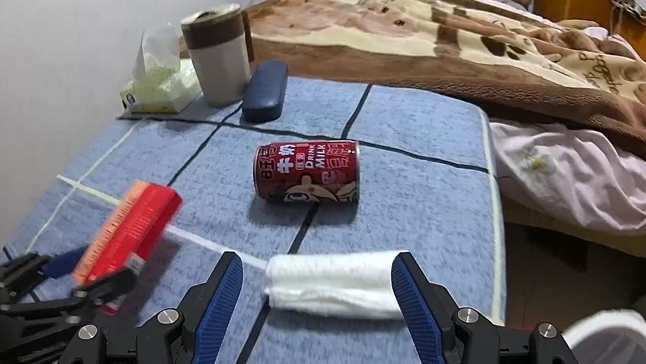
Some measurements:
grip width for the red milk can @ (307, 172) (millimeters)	51
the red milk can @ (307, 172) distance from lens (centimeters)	23.0
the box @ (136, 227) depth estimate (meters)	0.191
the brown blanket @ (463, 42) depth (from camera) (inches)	26.0
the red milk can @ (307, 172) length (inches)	3.4
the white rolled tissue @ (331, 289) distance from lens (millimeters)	180
